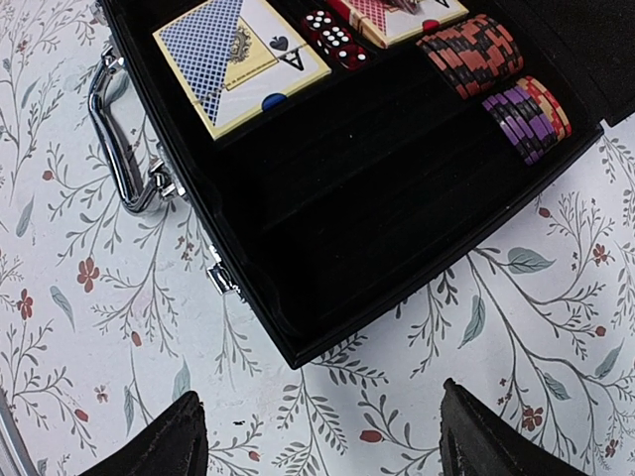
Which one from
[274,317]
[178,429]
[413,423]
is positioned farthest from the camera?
[413,423]

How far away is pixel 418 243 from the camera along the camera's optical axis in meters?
0.145

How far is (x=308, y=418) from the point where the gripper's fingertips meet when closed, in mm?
67

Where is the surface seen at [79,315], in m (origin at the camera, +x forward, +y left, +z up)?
(0.158, 0.138, -0.046)

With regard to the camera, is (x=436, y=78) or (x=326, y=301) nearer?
(x=326, y=301)

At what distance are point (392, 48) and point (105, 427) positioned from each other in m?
0.264

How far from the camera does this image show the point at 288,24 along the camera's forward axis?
15.3 centimetres

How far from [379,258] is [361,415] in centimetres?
7.8

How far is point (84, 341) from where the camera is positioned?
155mm

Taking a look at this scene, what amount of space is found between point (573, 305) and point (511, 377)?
0.186 ft

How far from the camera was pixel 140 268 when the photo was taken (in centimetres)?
16.1

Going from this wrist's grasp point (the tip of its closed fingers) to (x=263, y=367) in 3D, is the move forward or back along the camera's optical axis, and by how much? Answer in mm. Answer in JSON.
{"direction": "forward", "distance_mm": 60}

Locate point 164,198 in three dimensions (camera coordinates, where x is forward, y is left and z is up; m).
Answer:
(0.142, 0.070, 0.017)

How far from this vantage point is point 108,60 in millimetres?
154

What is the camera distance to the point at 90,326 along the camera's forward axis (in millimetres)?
157

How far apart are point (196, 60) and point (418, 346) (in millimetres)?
182

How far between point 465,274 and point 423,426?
3.19 inches

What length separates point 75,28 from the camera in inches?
7.52

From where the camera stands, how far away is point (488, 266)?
15.9 cm

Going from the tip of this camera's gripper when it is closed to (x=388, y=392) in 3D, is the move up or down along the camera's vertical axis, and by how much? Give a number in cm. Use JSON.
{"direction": "down", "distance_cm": 2.4}

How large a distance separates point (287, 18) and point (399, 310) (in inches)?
6.50

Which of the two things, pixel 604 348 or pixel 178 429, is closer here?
pixel 178 429

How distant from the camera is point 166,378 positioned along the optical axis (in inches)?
6.00

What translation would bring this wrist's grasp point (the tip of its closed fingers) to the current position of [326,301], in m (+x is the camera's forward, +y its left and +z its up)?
(0.046, -0.002, 0.025)

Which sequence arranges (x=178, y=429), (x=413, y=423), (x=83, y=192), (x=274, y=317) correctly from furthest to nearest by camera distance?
(x=83, y=192), (x=413, y=423), (x=274, y=317), (x=178, y=429)

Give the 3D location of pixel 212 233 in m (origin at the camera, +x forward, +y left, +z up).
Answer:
(0.131, 0.042, 0.001)
